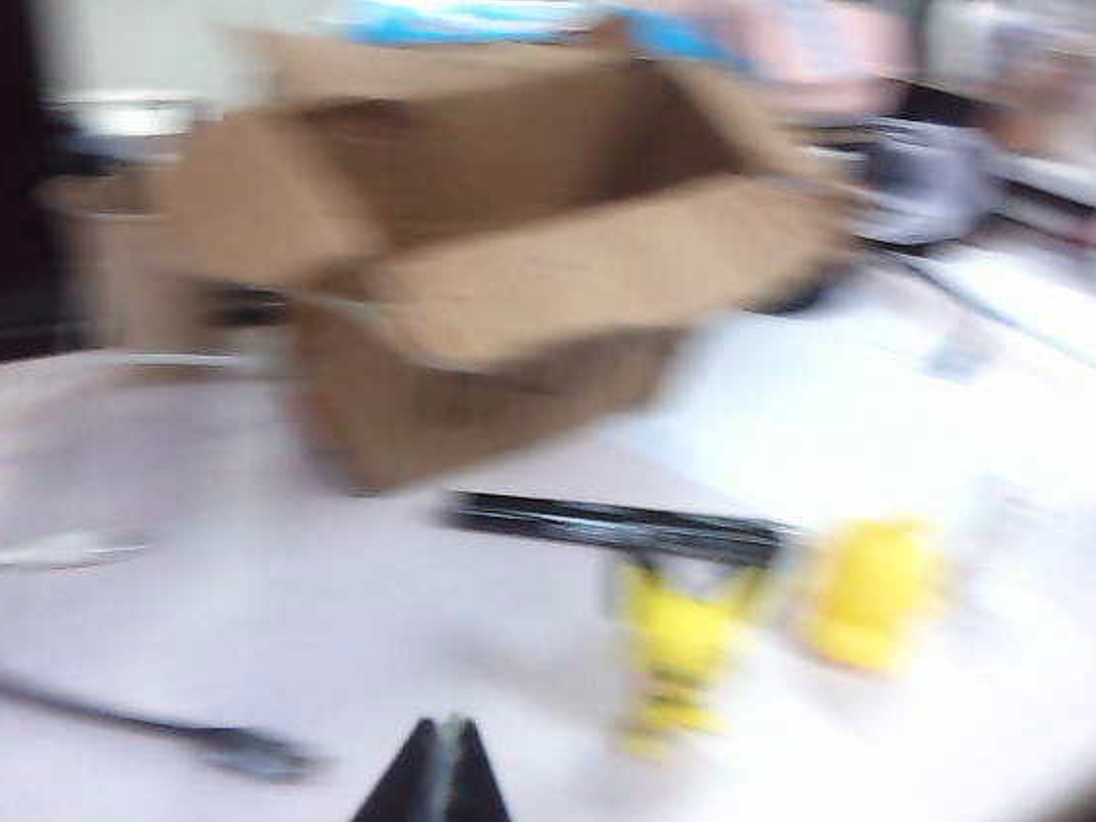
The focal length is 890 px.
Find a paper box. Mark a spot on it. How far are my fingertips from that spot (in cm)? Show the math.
Where the fingertips would meet: at (450, 749), depth ≈ 9.5 cm
Paper box: at (488, 216), depth ≈ 43.4 cm
Ahead = object depth - fingertip depth = 43.4 - 9.5 = 33.9 cm
Right of the fingertips ≈ -1.5 cm
Down from the fingertips ≈ -12.5 cm
Straight-line distance = sqrt(ahead^2 + right^2 + down^2) = sqrt(33.9^2 + (-1.5)^2 + (-12.5)^2) = 36.2 cm
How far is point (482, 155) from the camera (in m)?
0.410
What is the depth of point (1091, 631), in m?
0.339
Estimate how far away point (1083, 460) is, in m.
0.446
